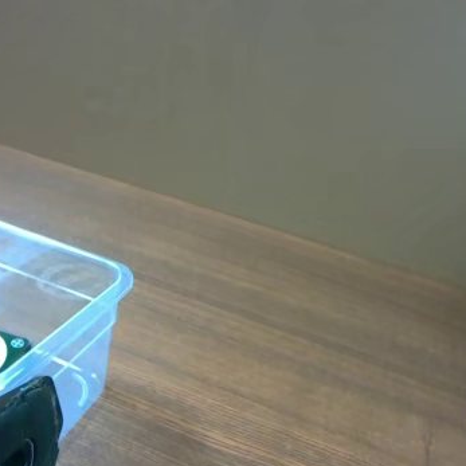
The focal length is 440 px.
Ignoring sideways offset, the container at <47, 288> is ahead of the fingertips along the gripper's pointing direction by 20.7 cm.
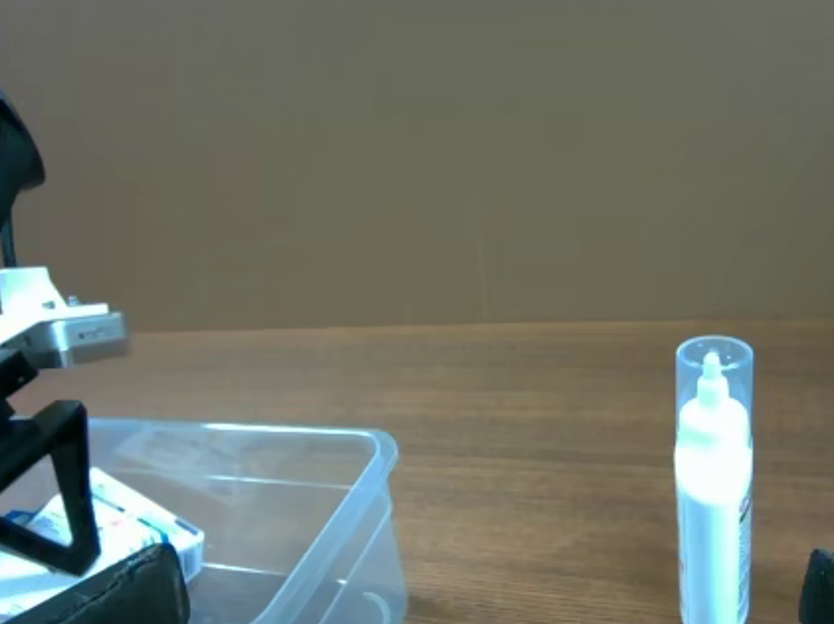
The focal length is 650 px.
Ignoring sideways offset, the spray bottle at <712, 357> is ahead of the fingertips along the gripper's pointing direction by 15.4 cm.
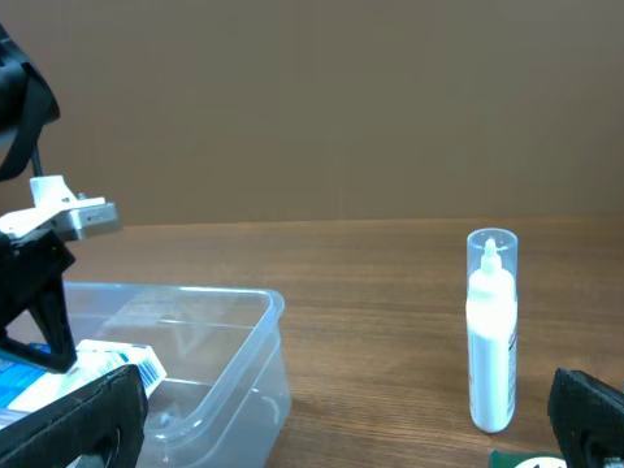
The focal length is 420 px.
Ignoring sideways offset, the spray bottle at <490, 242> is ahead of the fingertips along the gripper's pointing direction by 15.3 cm.
